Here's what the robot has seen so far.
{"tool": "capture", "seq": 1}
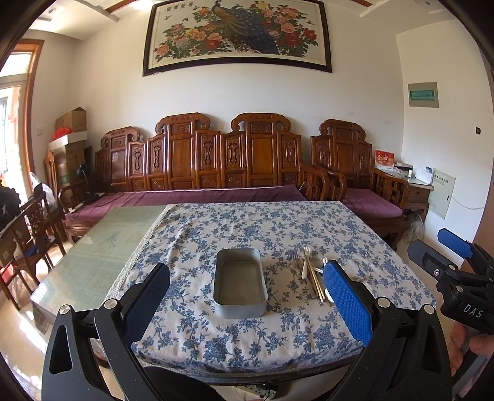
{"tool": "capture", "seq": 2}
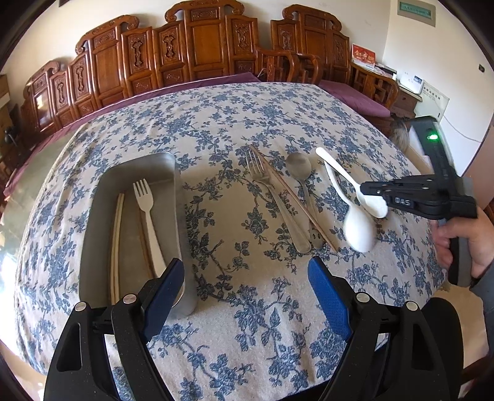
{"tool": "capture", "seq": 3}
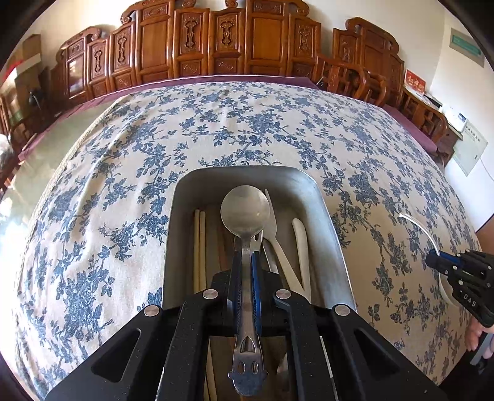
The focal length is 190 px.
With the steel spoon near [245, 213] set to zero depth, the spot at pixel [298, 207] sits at 4.9 centimetres.
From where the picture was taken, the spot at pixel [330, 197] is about 22.5 centimetres away.
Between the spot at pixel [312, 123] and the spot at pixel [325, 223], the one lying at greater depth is the spot at pixel [312, 123].
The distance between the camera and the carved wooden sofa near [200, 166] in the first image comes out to 159.3 centimetres.
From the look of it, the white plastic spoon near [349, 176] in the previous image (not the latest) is 27.0 centimetres from the camera.
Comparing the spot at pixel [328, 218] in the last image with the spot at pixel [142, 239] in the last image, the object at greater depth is the spot at pixel [142, 239] in the last image.
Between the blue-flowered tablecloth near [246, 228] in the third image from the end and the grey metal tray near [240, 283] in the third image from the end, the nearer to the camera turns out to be the grey metal tray.
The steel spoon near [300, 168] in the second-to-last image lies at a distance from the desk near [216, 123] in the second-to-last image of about 22.2 centimetres.
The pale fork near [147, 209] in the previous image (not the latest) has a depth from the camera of 24.1 centimetres.
